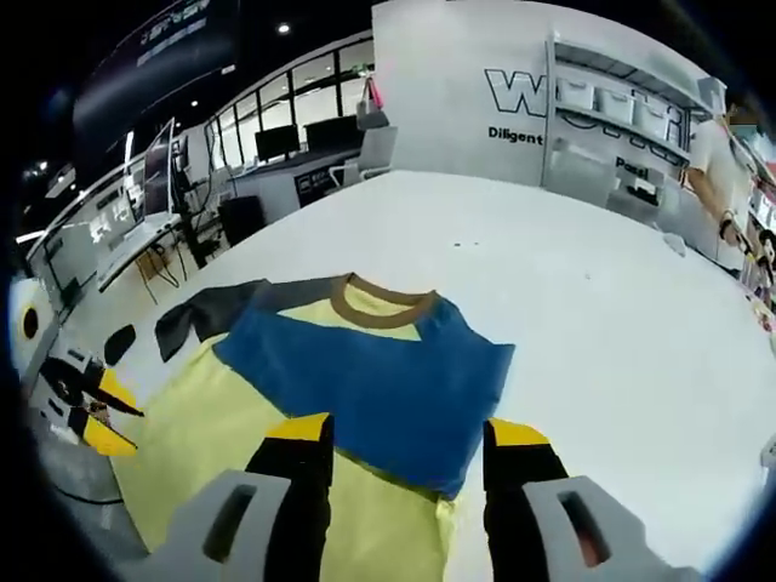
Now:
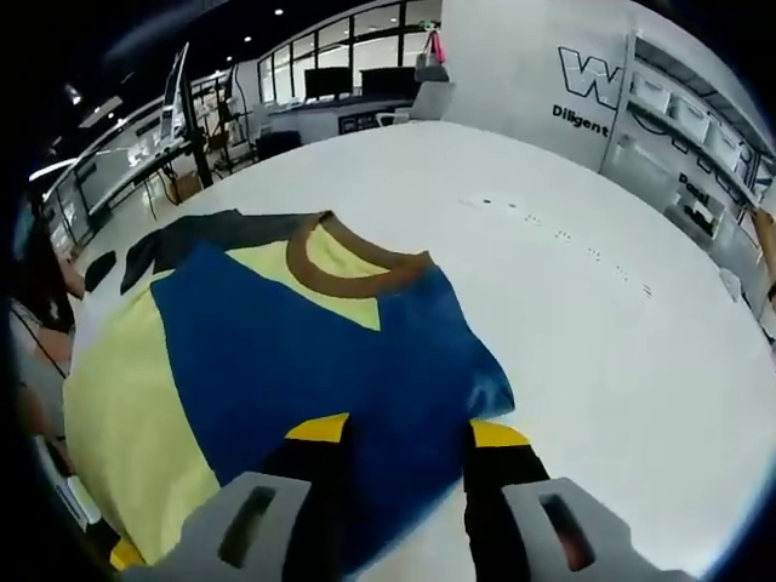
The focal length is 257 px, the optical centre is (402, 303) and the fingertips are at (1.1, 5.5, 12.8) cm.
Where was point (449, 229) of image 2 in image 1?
[440, 269]
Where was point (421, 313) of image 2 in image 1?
[445, 328]
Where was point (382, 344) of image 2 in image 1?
[426, 352]
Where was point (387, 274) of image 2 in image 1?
[412, 309]
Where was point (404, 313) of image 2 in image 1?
[435, 330]
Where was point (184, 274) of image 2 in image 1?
[247, 334]
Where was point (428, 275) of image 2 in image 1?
[440, 304]
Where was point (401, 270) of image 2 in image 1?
[422, 304]
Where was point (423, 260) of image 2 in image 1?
[433, 295]
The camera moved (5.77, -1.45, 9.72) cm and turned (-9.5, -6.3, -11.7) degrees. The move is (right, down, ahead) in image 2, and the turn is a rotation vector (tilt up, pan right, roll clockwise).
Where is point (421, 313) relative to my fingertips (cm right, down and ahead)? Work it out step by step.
Match in image 1: (445, 328)
Lens distortion: small
Without the rotation = (445, 328) rotated by (9.5, 6.3, 11.7) degrees = (473, 297)
Shift in x = 473 − 421 = 52 px
Pixels from centre = 473 − 402 = 71 px
Depth = (focal length × move right − pixels from centre × move ahead) / shift = (257 × 5.77 − 71 × 9.72) / 52 = (1482.89 − 690.12) / 52 = 792.77 / 52 = 15.2 cm
Right of the camera = (x − centre x) × depth / focal length = (421 − 402) × 15.2 / 257 = 1.1 cm
Down from the camera = (y − centre y) × depth / focal length = (313 − 303) × 15.2 / 257 = 0.6 cm
Offset = (right, down, depth) − fingertips = (1.1, 0.6, 15.2) − (1.1, 5.5, 12.8) = (0.0, -4.9, 2.4) cm
Between the fingers? no
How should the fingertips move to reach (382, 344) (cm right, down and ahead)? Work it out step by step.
Match in image 1: (426, 352)
Lens distortion: small
Without the rotation = (426, 352) rotated by (9.5, 6.3, 11.7) degrees = (448, 316)
Shift in x = 448 − 382 = 66 px
Pixels from centre = 448 − 402 = 46 px
Depth = (focal length × move right − pixels from centre × move ahead) / shift = (257 × 5.77 − 46 × 9.72) / 66 = (1482.89 − 447.12) / 66 = 1035.77 / 66 = 15.7 cm
Right of the camera = (x − centre x) × depth / focal length = (382 − 402) × 15.7 / 257 = -1.2 cm
Down from the camera = (y − centre y) × depth / focal length = (344 − 303) × 15.7 / 257 = 2.5 cm
Offset = (right, down, depth) − fingertips = (-1.2, 2.5, 15.7) − (1.1, 5.5, 12.8) = (-2.3, -3.0, 2.9) cm
Between the fingers? no
